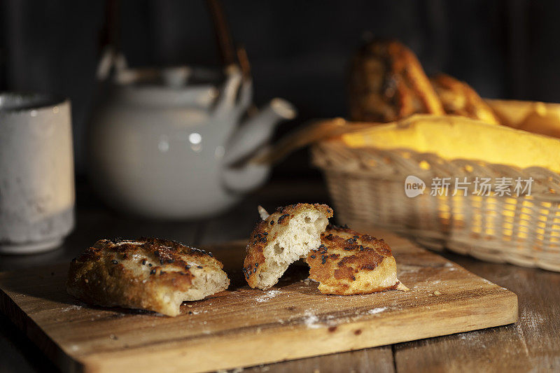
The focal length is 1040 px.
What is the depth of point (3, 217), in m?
0.796
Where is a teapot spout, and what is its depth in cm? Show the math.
Location: (257, 129)
Edge pixels: (224, 161), (288, 102)
Apparent size = √((288 - 224)² + (161 - 102)²) = 87 px
True size ≈ 7.4 cm
Distance = focal length × true size / apparent size = 1040 × 7.4 / 87 = 88.5 cm
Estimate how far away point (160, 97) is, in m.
0.872
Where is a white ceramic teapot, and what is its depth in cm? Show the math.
Location: (178, 142)
Edge pixels: (89, 153), (294, 115)
Apparent size = √((294 - 89)² + (153 - 115)²) = 208 px
True size ≈ 17.5 cm
Distance = focal length × true size / apparent size = 1040 × 17.5 / 208 = 87.5 cm
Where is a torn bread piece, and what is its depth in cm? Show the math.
Location: (145, 274)
Edge pixels: (68, 274), (226, 276)
Apparent size = √((226 - 68)² + (276 - 274)²) = 158 px
True size ≈ 10.2 cm
Distance = focal length × true size / apparent size = 1040 × 10.2 / 158 = 67.1 cm
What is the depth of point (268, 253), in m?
0.686
